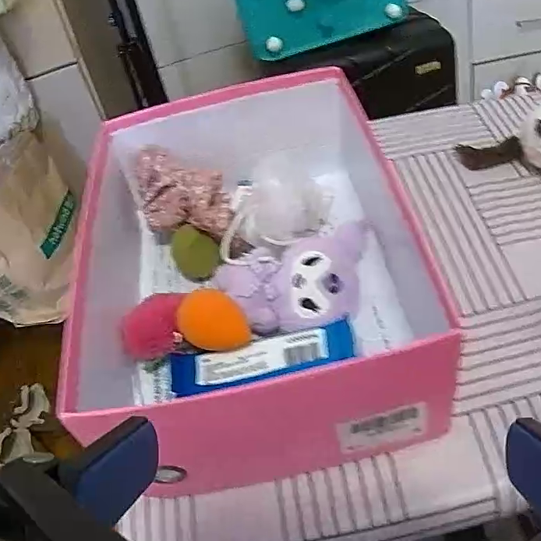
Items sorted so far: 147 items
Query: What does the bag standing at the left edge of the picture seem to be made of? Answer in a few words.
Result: Brown paper
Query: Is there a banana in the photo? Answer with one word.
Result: No
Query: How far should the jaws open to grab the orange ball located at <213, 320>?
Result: About 4.4 cm
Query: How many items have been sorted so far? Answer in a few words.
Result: 147 items
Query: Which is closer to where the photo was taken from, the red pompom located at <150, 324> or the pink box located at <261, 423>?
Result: The pink box
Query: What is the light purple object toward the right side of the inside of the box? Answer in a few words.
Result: A plush toy
